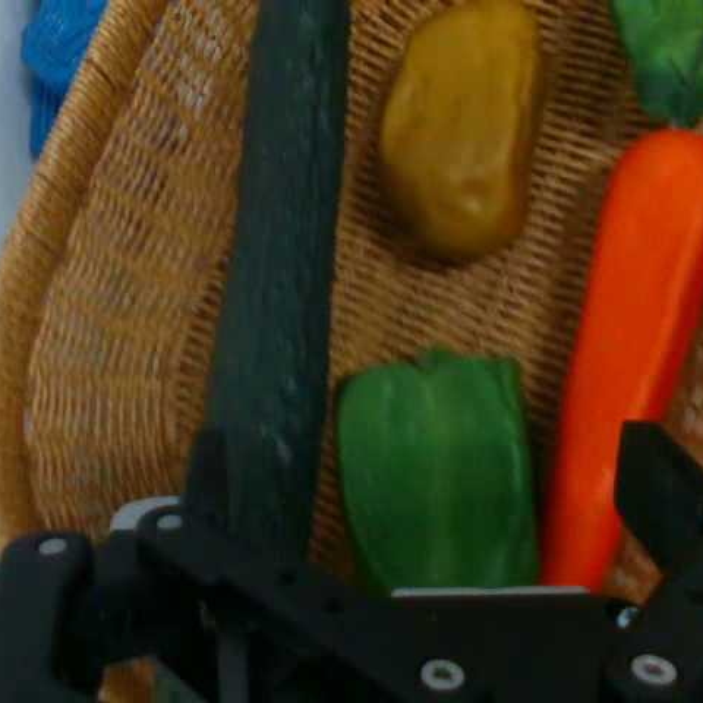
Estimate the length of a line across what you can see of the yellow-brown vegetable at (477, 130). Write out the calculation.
True span: about 5.5 cm
Endpoints: (382, 117), (535, 138)
Span in the image = sqrt((535 - 382)^2 + (138 - 117)^2) = 154 px
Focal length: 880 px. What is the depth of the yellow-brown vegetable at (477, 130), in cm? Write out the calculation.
Depth = focal length * true span / span in the image = 880 * 5.5 / 154 = 31.4 cm
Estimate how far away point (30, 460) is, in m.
0.34
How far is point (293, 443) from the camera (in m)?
0.27
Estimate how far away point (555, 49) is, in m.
0.36
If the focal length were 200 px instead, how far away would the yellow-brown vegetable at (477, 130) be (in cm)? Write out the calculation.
Depth = focal length * true span / span in the image = 200 * 5.5 / 154 = 7.1 cm
